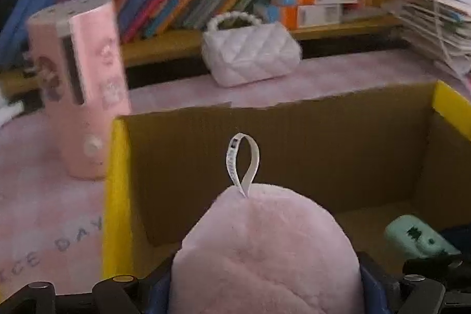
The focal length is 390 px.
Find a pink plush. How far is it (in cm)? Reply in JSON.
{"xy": [265, 275], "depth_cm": 10.7}
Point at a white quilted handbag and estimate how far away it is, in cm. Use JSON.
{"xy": [262, 50], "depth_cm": 50.8}
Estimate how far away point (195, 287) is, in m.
0.107
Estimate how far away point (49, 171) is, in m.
0.364
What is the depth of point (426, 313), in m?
0.080
